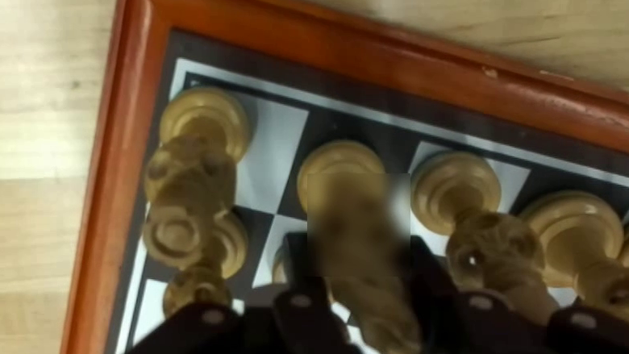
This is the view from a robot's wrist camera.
Check if pixel (x=295, y=77) is closer to camera than pixel (x=207, y=315).
Answer:
no
Distance of pixel (x=493, y=55) from the lens in millimeters? Roughly is fine. Say it as you would aloud.
Answer:
two hundred twelve millimetres
Check whether the distance from the camera to pixel (x=431, y=18) is below 400 millimetres.
Answer:
yes
Depth reading at pixel (x=514, y=135) in millimeters? Roughly is fine. Say it as you would aloud.
Answer:
two hundred three millimetres
Need depth of pixel (x=343, y=114) from the camera. I need it in millimeters. Roughly is fine. Say it as you would aloud.
Answer:
one hundred ninety-seven millimetres
How far is pixel (x=555, y=176) from where the picture was taken in millimeters? Roughly is fine. Say it as you would aloud.
Answer:
two hundred nine millimetres
